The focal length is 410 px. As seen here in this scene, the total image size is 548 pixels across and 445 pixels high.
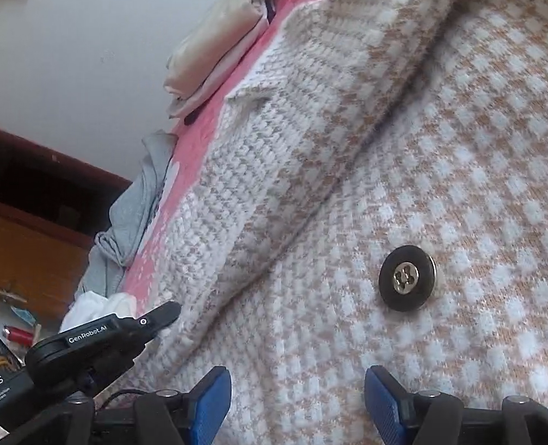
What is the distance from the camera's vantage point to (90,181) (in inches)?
85.60

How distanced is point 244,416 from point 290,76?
268 mm

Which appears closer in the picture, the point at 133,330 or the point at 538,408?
the point at 538,408

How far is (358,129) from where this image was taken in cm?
21.0

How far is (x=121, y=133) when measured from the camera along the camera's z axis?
192.7 cm

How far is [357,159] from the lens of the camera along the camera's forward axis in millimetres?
218

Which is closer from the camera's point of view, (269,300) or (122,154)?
(269,300)

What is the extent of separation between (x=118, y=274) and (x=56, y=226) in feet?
7.32

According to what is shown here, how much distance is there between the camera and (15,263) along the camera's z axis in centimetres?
207.9

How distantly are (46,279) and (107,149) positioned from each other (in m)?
0.85

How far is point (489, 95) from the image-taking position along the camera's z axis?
15.0cm

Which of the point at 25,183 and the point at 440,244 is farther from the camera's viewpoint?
the point at 25,183

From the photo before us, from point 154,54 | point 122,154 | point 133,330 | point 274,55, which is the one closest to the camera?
point 133,330

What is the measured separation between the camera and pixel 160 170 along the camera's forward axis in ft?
2.67

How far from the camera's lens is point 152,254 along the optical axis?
0.62 meters

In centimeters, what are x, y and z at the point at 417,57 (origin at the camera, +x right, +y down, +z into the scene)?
(7.1, -8.7, 18.8)

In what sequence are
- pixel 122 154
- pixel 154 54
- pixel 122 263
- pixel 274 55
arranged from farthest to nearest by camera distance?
pixel 122 154
pixel 154 54
pixel 122 263
pixel 274 55

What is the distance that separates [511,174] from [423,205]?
42 mm

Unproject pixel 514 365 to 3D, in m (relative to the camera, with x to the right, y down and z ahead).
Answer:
(0.074, 0.042, 0.103)

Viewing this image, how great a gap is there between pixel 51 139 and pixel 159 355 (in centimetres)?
199.9

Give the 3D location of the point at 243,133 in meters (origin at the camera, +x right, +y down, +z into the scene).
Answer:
(-0.030, -0.088, 0.395)

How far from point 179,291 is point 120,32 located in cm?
156.8

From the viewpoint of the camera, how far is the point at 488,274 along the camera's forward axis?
0.416 feet
